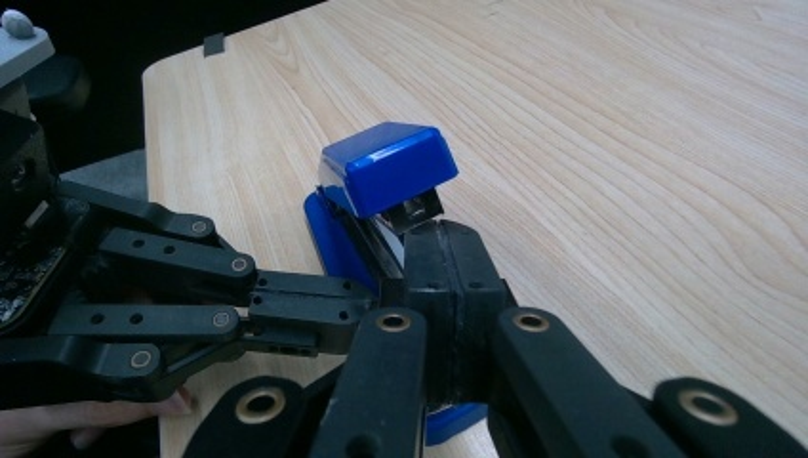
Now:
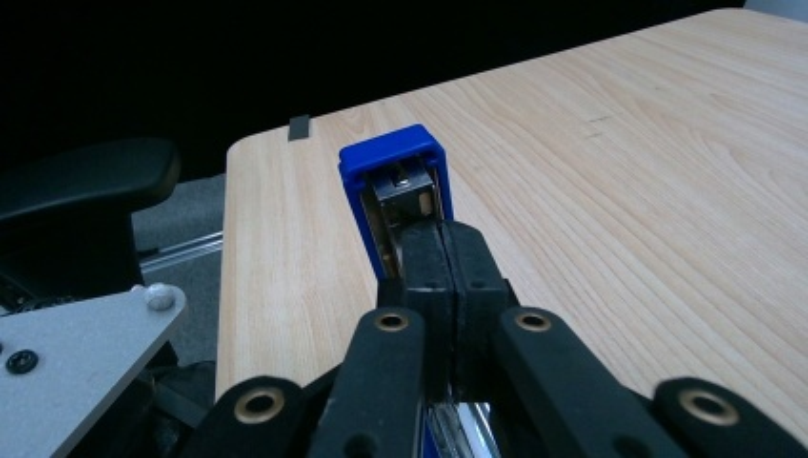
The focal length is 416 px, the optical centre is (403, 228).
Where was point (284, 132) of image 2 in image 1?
[200, 51]
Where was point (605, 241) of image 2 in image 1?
[496, 89]
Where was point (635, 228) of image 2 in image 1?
[522, 76]
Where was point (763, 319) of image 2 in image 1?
[618, 121]
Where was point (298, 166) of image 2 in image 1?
[215, 76]
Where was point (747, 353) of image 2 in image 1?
[604, 144]
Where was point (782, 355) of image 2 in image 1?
[629, 141]
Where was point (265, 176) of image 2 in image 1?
[183, 88]
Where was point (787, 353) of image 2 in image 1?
[633, 139]
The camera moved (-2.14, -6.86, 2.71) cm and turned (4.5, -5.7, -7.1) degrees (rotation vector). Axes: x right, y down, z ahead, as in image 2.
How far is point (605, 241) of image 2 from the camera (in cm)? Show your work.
Match in image 1: (496, 89)
Lens distortion: small
Corrected for the turn = (496, 89) rotated by (-4.5, 5.7, 7.1) degrees = (553, 136)
Parallax in y = 136 - 241 = -105 px
Pixels from centre = 136 - 228 = -92 px
Depth = (focal length · move down - pixels from centre · move ahead) / parallax = (416 · (-6.86) - (-92) · 2.71) / (-105) = (-2853.76 - (-249.32)) / (-105) = -2604.44 / (-105) = 24.8 cm
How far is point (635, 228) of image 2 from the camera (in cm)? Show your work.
Match in image 1: (522, 76)
Lens distortion: small
Corrected for the turn = (522, 76) rotated by (-4.5, 5.7, 7.1) degrees = (581, 126)
Parallax in y = 126 - 228 = -102 px
Pixels from centre = 126 - 228 = -102 px
Depth = (focal length · move down - pixels from centre · move ahead) / parallax = (416 · (-6.86) - (-102) · 2.71) / (-102) = (-2853.76 - (-276.42)) / (-102) = -2577.34 / (-102) = 25.3 cm
